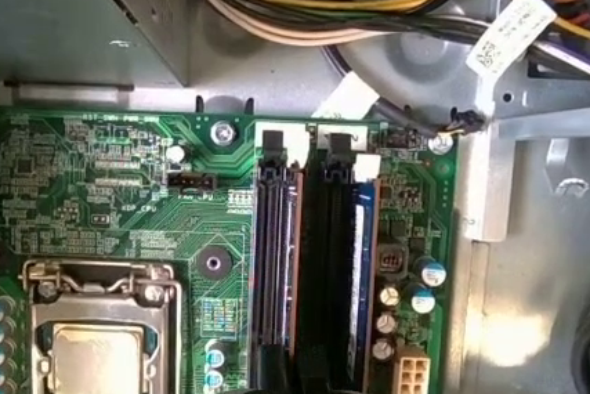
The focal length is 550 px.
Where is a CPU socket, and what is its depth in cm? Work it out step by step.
Position in the image: (107, 318)
Edge pixels: (30, 353), (179, 345)
Size in the image = √((179 - 30)² + (353 - 345)²) = 149 px
Physical size ≈ 5.0 cm
Distance from the camera = focal length × physical size / size in the image = 550 × 5.0 / 149 = 18.5 cm
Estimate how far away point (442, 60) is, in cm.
18.9
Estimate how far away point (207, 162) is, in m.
0.18
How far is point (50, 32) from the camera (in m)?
0.10
